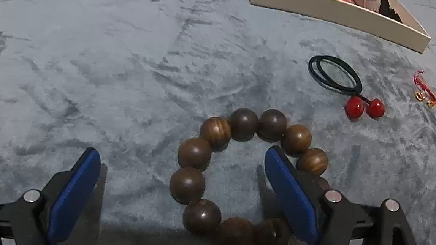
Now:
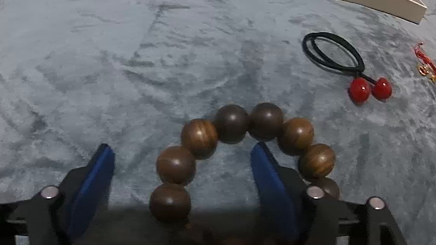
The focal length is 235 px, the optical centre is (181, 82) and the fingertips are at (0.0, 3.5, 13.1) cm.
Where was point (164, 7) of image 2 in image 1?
[190, 21]
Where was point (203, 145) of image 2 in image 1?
[219, 138]
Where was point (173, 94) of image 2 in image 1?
[195, 96]
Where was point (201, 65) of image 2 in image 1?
[220, 74]
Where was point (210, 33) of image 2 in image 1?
[229, 48]
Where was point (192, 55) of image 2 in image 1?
[213, 65]
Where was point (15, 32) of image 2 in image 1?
[49, 28]
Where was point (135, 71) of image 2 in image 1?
[163, 73]
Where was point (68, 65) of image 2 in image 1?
[101, 63]
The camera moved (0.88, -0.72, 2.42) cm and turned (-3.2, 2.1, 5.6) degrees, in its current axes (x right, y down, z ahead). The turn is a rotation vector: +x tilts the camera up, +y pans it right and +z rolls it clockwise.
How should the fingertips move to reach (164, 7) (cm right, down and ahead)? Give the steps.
Match in image 1: (190, 21)
Lens distortion: small
Without the rotation = (190, 21) rotated by (3.2, -2.1, -5.6) degrees = (175, 7)
Shift in x = 175 - 164 = 11 px
Pixels from centre = 175 - 181 = -6 px
Depth = (focal length * move right - pixels from centre * move ahead) / shift = (235 * 0.88 - (-6) * 2.42) / 11 = (206.8 - (-14.52)) / 11 = 221.32 / 11 = 20.1 cm
Right of the camera ~ -1.5 cm
Down from the camera ~ -6.8 cm
From the fingertips = (right, down, depth) - fingertips = (-1.5, -6.8, 20.1) - (0.0, 3.5, 13.1) = (-1.5, -10.3, 7.0) cm
Is that point where the fingertips would close? no
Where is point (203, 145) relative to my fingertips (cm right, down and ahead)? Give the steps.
Match in image 1: (219, 138)
Lens distortion: small
Without the rotation = (219, 138) rotated by (3.2, -2.1, -5.6) degrees = (214, 121)
Shift in y = 121 - 145 = -24 px
Pixels from centre = 121 - 82 = 39 px
Depth = (focal length * move down - pixels from centre * move ahead) / shift = (235 * (-0.72) - 39 * 2.42) / (-24) = (-169.2 - 94.38) / (-24) = -263.58 / (-24) = 11.0 cm
Right of the camera = (x - centre x) * depth / focal length = (203 - 181) * 11.0 / 235 = 1.0 cm
Down from the camera = (y - centre y) * depth / focal length = (145 - 82) * 11.0 / 235 = 2.9 cm
From the fingertips = (right, down, depth) - fingertips = (1.0, 2.9, 11.0) - (0.0, 3.5, 13.1) = (1.0, -0.6, -2.1) cm
Is that point where the fingertips would close? yes
